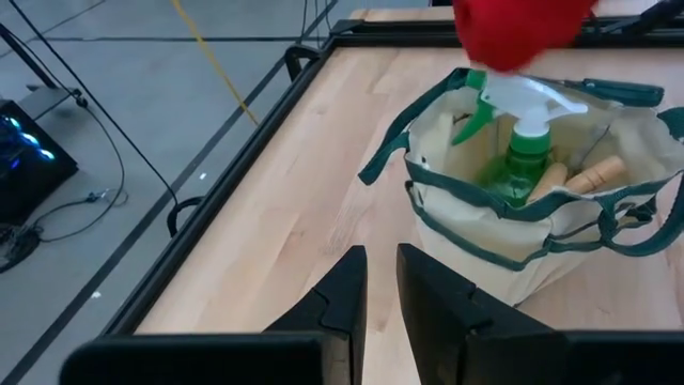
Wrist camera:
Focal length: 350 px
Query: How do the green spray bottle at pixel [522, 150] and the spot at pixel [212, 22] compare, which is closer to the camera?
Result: Going with the green spray bottle at pixel [522, 150].
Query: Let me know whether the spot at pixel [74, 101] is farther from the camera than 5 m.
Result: no
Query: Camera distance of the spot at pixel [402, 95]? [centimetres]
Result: I'd say 56.5 cm.
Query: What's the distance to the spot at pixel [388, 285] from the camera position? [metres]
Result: Maybe 0.353 m.
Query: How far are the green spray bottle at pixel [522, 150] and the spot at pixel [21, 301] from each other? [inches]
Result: Estimated: 81.4 in.
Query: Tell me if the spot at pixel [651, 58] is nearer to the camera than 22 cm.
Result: no
